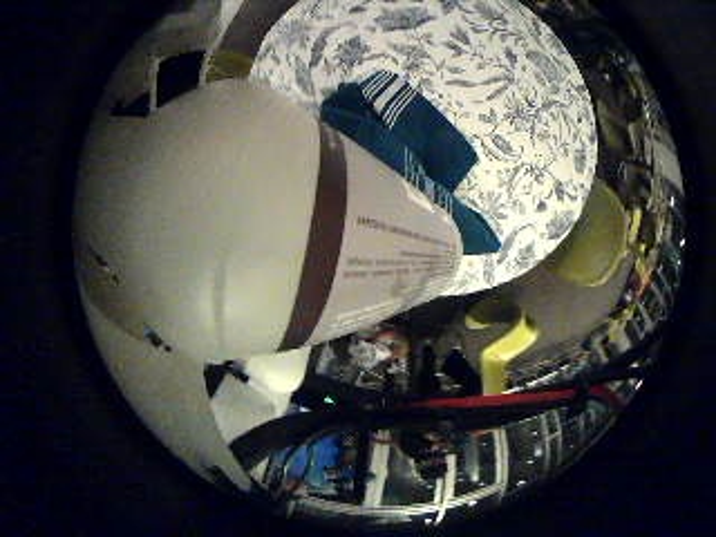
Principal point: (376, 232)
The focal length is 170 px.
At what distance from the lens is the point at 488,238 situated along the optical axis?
21.5cm

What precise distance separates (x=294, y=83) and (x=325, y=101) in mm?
153

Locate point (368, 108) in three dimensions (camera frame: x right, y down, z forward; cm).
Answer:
(-1.8, -17.8, 22.2)

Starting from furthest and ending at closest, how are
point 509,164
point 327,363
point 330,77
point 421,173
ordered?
point 327,363, point 509,164, point 330,77, point 421,173

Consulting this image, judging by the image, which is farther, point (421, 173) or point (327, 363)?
point (327, 363)

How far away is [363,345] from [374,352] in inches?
5.92

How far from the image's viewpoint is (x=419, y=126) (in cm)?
25.3

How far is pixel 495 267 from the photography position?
1.146ft

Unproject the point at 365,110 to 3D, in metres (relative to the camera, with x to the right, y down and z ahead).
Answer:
(-0.021, -0.175, 0.224)

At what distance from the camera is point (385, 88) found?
21.8 centimetres

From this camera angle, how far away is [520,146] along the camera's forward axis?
25.3cm

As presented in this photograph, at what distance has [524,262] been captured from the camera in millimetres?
337

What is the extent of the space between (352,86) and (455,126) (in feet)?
0.590

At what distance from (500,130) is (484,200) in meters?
0.143

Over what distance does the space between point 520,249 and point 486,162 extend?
227mm

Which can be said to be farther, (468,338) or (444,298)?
(468,338)

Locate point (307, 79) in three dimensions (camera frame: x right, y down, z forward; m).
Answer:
(-0.141, -0.287, 0.243)

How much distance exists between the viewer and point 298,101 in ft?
0.856

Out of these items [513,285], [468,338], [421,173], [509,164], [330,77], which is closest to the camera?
[421,173]

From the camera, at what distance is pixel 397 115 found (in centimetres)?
23.5

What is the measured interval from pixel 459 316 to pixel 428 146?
202.5 cm

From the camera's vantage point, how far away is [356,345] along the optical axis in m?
1.275

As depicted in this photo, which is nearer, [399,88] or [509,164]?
[399,88]
